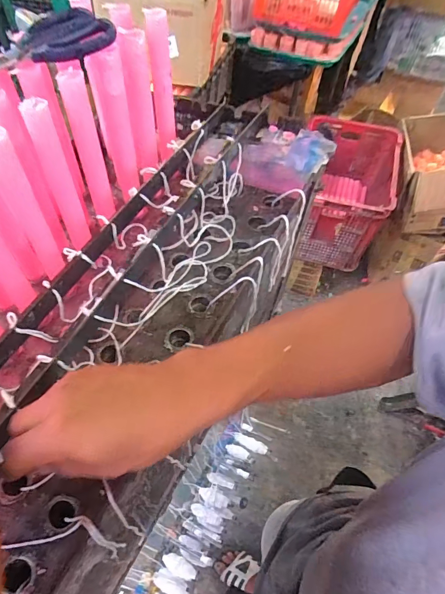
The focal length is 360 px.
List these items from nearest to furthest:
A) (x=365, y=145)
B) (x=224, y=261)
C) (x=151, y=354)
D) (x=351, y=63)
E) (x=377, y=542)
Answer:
1. (x=377, y=542)
2. (x=151, y=354)
3. (x=224, y=261)
4. (x=365, y=145)
5. (x=351, y=63)

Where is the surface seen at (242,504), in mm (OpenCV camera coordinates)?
(61, 635, 1024)

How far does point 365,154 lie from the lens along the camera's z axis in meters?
1.77

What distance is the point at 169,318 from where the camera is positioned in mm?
402

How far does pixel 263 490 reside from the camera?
4.153ft

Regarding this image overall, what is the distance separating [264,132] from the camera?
540mm

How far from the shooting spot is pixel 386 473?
53.63 inches

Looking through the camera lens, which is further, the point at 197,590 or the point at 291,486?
the point at 291,486

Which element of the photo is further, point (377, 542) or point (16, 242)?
point (16, 242)

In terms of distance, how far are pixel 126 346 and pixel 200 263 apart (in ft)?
0.47

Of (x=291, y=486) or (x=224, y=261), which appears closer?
(x=224, y=261)

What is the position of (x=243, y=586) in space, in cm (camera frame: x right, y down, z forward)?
(7.0, 90.4, 100.3)

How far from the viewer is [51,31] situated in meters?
0.38

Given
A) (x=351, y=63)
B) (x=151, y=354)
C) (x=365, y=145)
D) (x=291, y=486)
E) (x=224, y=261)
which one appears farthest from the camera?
(x=351, y=63)

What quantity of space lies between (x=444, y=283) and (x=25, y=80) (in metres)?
0.41

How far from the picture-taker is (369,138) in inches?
67.38

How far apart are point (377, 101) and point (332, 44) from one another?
1163mm

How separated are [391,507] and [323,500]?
0.922 ft

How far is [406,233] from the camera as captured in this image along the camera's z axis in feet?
5.57

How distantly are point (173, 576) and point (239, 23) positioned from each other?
2.15m

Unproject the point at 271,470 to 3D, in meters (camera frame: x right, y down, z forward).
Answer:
(0.182, 0.670, 1.325)

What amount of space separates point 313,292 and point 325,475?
0.86 m

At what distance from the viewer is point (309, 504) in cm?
56.3
